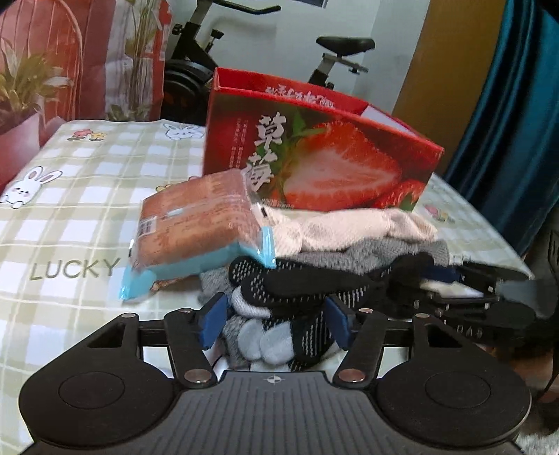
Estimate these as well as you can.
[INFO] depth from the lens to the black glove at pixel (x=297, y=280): 0.171 m
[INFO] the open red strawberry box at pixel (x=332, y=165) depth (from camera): 0.283 m
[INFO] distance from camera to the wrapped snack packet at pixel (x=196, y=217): 0.186 m
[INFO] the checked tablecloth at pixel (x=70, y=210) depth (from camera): 0.221 m
